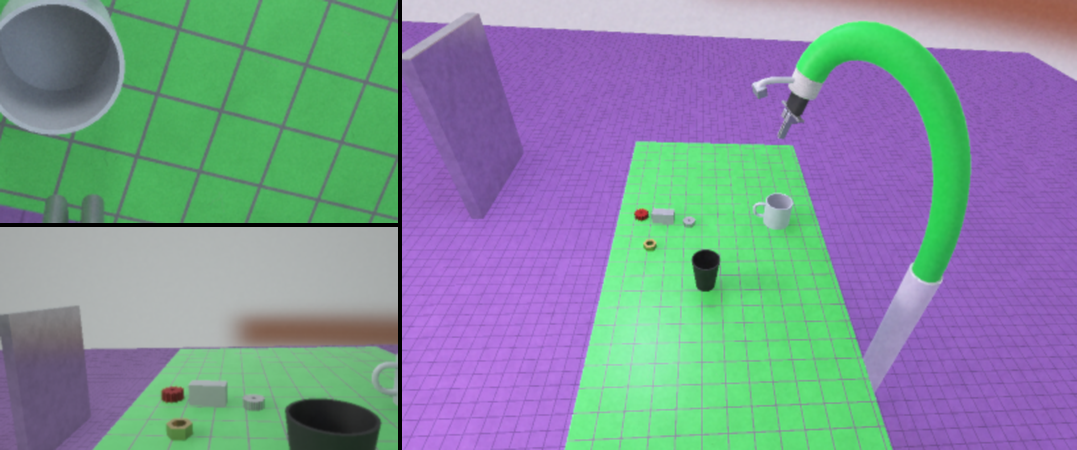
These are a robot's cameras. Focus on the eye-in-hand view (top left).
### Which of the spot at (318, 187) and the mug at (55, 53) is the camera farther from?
The spot at (318, 187).

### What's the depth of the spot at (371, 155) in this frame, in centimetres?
Approx. 50.1 centimetres.

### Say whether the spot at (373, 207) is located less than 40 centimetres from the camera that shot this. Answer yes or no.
No.

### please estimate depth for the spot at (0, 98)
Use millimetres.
Approx. 349 millimetres.

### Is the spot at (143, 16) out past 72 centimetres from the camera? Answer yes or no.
No.

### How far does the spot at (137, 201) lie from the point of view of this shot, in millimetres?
Approx. 471 millimetres.

